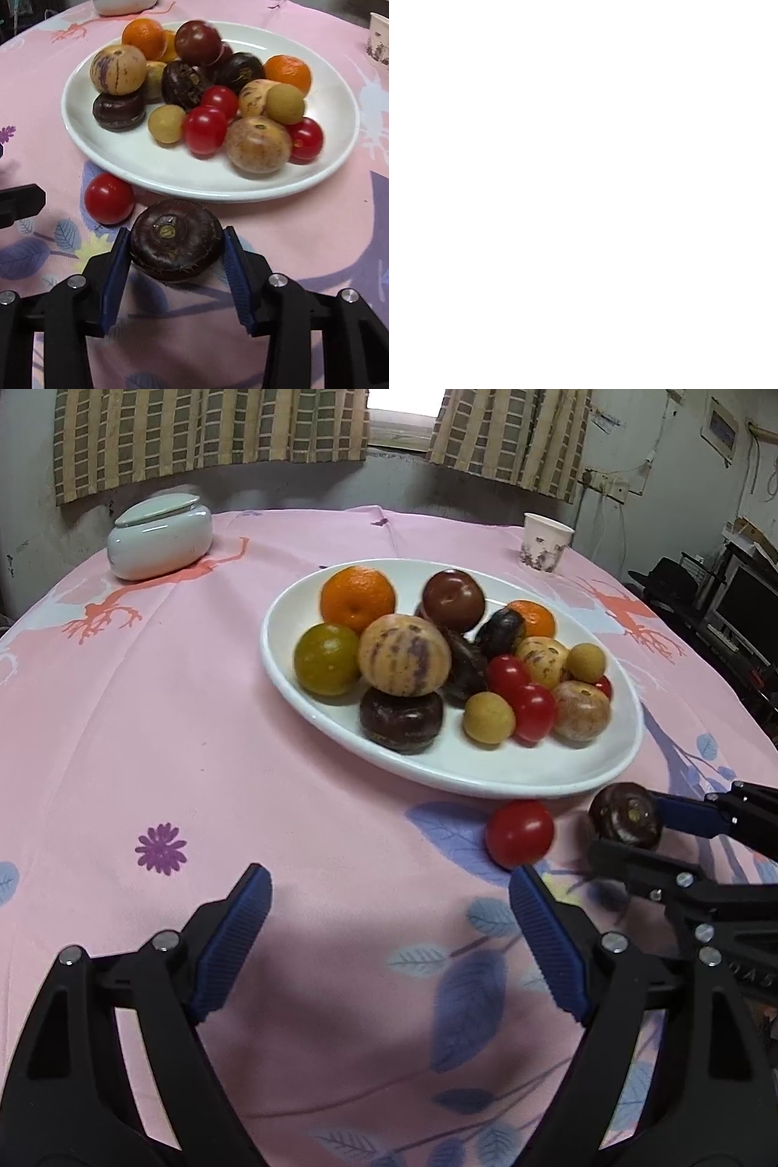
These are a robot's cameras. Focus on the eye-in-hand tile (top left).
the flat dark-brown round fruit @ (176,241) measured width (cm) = 4.3
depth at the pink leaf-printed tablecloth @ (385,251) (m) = 0.121
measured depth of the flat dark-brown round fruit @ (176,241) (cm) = 10.8
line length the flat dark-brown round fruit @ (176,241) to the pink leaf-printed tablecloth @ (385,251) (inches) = 5.7
